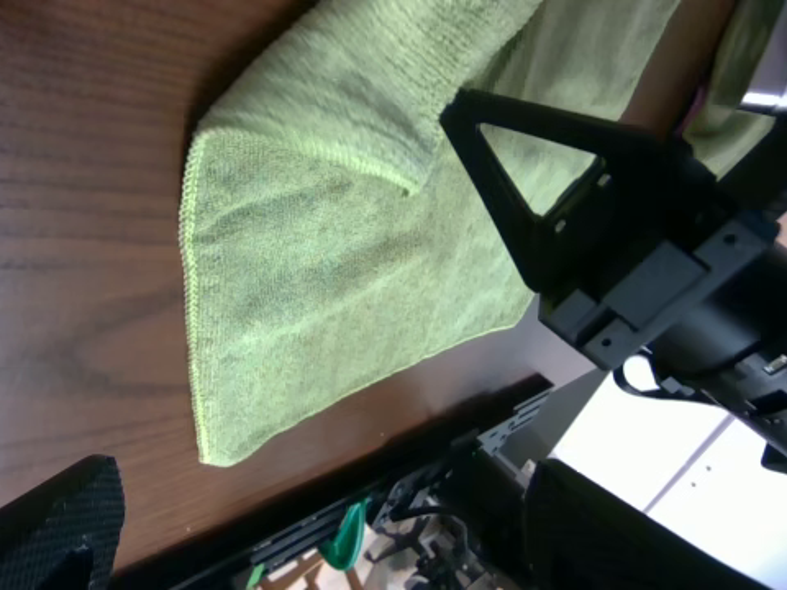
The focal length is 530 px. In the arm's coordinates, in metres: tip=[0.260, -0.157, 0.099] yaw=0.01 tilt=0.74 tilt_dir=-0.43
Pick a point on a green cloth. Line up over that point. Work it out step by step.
Green cloth: pixel (350, 271)
Where the gripper would land: (76, 207)
Gap right in the picture: about 0.108 m
Gap up in the picture: about -0.078 m
Picture right, in the arm's axes = (cos(yaw), sin(yaw)) = (cos(0.01), sin(0.01)) = (1.000, 0.010)
Picture up, in the arm's axes = (-sin(yaw), cos(yaw)) = (-0.010, 1.000)
Move = gap right * picture right + gap up * picture up = 0.108 * (1.000, 0.010) + (-0.078) * (-0.010, 1.000) = (0.109, -0.077) m
New position = tip + move = (0.260, -0.157) + (0.109, -0.077) = (0.369, -0.234) m
Length of the move = sqrt(0.109^2 + (-0.077)^2) = 0.133 m
Lined up to begin with (within 0.02 m)? 0.133 >= 0.02, so no
